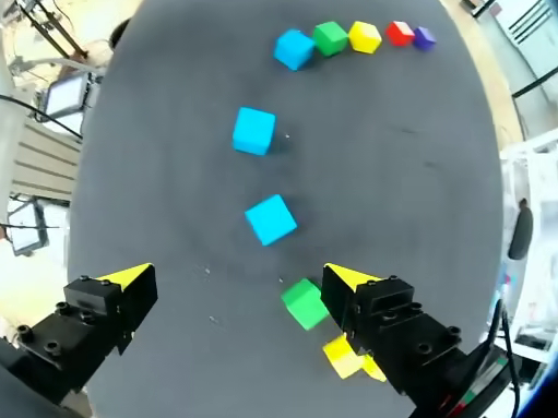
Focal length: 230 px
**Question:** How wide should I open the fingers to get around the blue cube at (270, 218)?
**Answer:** 3.1 centimeters

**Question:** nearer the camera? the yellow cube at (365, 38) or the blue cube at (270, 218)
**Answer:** the blue cube

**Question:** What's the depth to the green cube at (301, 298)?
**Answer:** 16.6 centimeters

